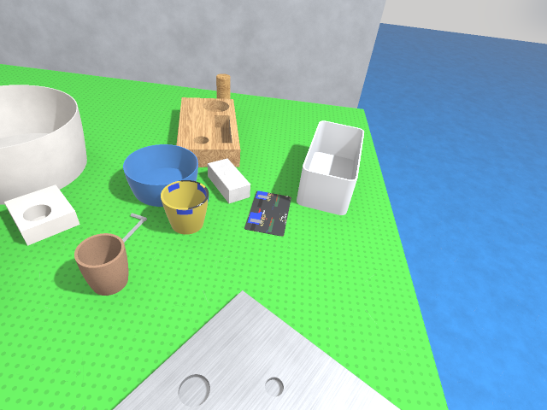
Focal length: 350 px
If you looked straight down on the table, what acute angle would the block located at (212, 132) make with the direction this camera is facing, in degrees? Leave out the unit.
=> 13
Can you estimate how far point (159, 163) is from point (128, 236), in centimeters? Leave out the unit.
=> 14.8
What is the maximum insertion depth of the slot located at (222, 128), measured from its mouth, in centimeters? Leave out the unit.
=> 2.5
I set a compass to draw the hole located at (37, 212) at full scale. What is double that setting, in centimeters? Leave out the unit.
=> 3.0
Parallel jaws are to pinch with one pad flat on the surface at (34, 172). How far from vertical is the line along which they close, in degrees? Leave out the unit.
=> 85
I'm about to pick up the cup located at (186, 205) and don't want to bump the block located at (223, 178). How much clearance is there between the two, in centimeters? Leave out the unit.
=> 4.2
